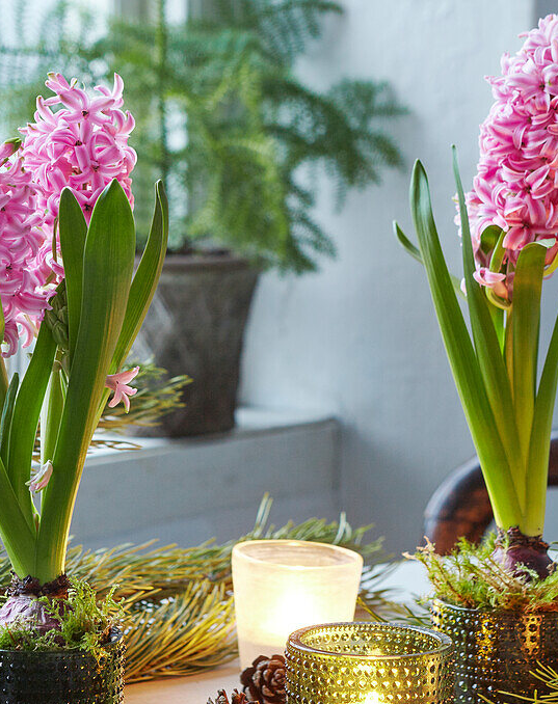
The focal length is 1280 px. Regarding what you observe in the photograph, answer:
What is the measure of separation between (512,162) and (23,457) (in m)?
0.26

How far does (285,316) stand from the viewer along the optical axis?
5.73 ft

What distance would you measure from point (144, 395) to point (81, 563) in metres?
0.13

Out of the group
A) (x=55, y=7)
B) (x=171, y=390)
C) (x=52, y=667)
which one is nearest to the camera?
(x=52, y=667)

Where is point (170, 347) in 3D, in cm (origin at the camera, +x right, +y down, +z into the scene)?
(-13, -1, 151)

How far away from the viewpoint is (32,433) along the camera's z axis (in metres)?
0.55

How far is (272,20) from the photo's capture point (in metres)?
1.64

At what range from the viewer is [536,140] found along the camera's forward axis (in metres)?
0.59

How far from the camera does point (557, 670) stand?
61cm

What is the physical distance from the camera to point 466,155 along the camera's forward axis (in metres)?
1.49

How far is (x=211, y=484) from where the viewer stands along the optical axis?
1533mm

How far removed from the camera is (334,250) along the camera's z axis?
1604 millimetres

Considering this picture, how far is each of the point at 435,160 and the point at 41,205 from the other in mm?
1061

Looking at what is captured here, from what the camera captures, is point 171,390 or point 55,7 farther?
point 55,7

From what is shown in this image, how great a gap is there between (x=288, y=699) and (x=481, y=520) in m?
0.47

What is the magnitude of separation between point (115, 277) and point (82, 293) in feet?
0.05

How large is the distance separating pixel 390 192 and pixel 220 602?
3.14ft

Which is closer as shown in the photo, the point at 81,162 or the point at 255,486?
the point at 81,162

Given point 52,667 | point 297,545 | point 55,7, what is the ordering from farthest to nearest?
1. point 55,7
2. point 297,545
3. point 52,667

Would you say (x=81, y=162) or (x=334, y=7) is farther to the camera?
(x=334, y=7)

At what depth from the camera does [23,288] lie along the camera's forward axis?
522 millimetres

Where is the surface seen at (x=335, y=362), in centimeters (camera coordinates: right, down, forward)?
(7, 1, 170)

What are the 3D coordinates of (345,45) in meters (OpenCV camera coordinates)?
(0.09, -0.39, 1.63)
